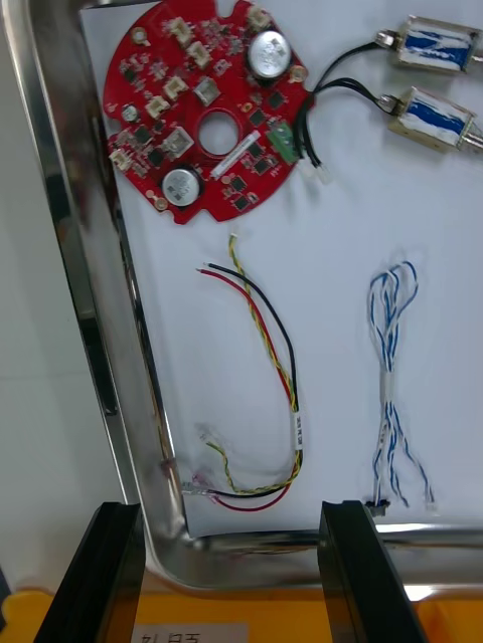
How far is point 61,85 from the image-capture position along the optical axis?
0.550 feet

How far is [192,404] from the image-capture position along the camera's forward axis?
23.2 centimetres

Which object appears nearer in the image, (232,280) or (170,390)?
(232,280)

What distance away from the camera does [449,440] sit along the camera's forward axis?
224 millimetres

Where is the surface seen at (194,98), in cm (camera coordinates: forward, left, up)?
(17.3, 1.7, 9.7)

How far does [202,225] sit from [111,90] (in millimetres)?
70

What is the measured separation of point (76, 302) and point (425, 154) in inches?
6.88

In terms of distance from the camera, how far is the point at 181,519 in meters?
0.255

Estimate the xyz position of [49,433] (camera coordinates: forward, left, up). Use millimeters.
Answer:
(253, 117, -72)

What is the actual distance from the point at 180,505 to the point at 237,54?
25.0cm

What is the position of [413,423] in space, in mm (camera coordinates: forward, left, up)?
(223, -102, -58)

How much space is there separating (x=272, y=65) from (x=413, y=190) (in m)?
0.085

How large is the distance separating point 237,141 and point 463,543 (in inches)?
10.31

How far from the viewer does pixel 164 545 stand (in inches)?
9.44

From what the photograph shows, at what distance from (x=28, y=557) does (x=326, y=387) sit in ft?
0.837

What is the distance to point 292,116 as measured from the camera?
176 mm

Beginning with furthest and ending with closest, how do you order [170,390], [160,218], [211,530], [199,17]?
1. [211,530]
2. [170,390]
3. [160,218]
4. [199,17]

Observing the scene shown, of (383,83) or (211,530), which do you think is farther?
(211,530)

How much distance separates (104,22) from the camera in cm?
17.3

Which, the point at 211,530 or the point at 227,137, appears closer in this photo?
the point at 227,137

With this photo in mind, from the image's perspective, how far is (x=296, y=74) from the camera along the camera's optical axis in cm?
17.0

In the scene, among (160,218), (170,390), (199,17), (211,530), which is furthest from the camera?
(211,530)

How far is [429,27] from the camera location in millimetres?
154
